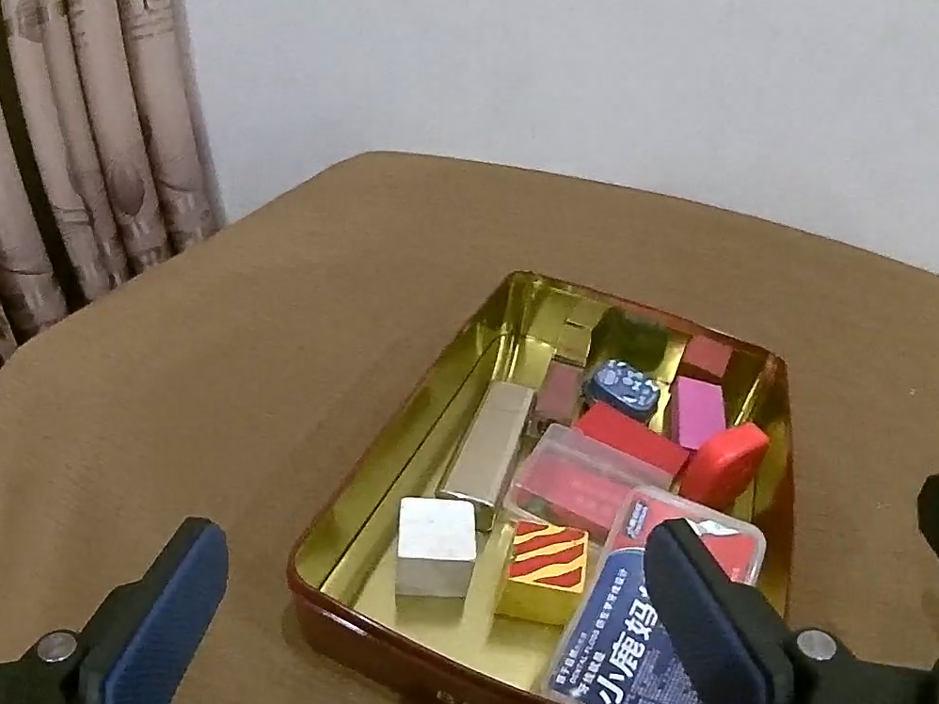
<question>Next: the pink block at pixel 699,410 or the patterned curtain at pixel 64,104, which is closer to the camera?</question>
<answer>The pink block.</answer>
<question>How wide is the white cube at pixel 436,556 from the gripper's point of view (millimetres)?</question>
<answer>Maybe 32 mm.</answer>
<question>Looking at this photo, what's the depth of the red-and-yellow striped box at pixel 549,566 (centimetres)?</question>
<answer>It's 20.4 cm away.</answer>
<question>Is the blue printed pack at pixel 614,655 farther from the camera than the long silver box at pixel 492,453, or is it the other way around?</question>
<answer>My answer is the long silver box.</answer>
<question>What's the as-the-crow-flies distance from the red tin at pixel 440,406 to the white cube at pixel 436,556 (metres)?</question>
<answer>Around 0.097 m, point to point.</answer>
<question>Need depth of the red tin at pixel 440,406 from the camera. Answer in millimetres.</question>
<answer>I'd estimate 298 mm.</answer>
